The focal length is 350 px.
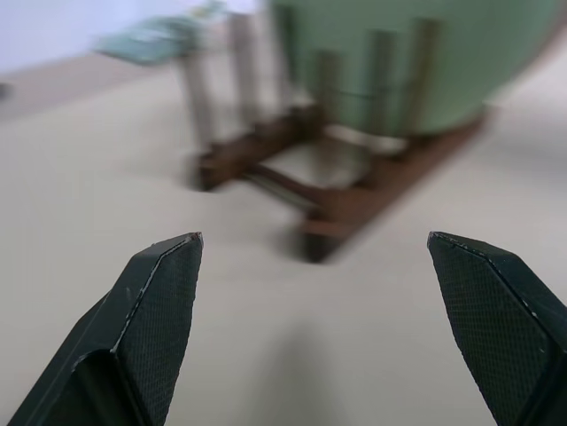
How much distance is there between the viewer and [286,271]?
0.568 ft

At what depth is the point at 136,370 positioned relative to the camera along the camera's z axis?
61 mm

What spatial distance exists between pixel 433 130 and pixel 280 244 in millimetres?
129

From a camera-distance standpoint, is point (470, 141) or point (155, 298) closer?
point (155, 298)

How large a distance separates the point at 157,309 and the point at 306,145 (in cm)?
22.9

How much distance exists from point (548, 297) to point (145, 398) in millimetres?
76

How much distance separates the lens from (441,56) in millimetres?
180

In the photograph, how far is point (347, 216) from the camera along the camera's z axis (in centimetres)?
18.3

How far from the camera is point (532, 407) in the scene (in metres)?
0.061

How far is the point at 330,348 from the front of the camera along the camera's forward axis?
0.134 metres

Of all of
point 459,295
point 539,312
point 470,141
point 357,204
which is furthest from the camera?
point 470,141

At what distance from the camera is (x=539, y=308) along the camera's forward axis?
6.2cm

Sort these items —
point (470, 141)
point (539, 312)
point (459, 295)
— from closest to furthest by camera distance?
point (539, 312) → point (459, 295) → point (470, 141)

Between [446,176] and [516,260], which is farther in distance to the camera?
[446,176]

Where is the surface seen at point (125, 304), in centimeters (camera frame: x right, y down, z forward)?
(-2.9, 1.6, 6.4)

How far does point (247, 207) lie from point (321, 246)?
0.202 ft

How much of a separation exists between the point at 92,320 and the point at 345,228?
135 millimetres

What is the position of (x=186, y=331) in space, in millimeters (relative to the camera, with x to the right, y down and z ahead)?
(-24, 29, 87)

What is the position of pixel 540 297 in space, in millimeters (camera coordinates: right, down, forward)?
(48, 15, 64)

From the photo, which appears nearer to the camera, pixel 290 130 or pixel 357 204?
pixel 357 204

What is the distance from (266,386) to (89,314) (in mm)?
76

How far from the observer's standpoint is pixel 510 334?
0.218 ft

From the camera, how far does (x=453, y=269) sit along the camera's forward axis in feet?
0.295
